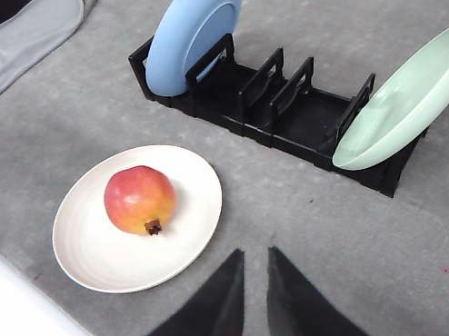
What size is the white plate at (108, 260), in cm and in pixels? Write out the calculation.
True size ≈ 20.2 cm
Opposite edges: (57, 259), (217, 179)
Apparent size = √((217 - 57)² + (259 - 179)²) = 179 px
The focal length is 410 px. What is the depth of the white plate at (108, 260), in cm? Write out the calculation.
Depth = focal length × true size / apparent size = 410 × 20.2 / 179 = 46.3 cm
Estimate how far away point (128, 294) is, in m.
0.451
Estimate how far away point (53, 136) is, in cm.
62.2
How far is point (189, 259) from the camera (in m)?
0.454
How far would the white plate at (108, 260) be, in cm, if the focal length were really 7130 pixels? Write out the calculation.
Depth = focal length × true size / apparent size = 7130 × 20.2 / 179 = 804.6 cm
